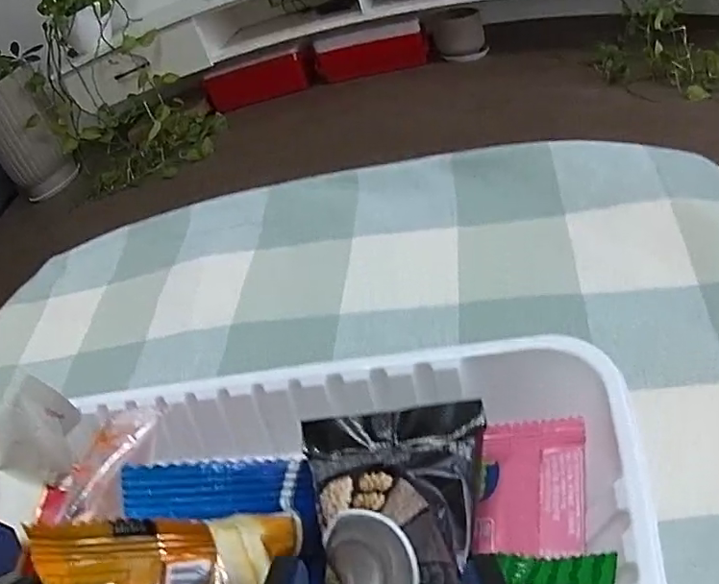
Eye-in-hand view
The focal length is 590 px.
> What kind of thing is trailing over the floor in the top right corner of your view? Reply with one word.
Plant
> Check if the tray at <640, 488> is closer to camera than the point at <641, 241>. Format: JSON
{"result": true}
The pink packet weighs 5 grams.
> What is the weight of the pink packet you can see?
5 grams
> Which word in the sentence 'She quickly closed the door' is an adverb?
Quickly
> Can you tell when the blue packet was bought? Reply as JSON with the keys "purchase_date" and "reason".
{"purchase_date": null, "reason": "The photo doesn't show when it was bought."}
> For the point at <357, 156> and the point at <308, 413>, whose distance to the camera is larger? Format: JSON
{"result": "point at <357, 156>"}
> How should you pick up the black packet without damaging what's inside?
Grip it gently by its sealed top edge and lift slowly so the contents aren't crushed.
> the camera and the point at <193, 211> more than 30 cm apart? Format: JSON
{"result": true}
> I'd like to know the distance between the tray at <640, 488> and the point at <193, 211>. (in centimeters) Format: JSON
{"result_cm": 31.0}
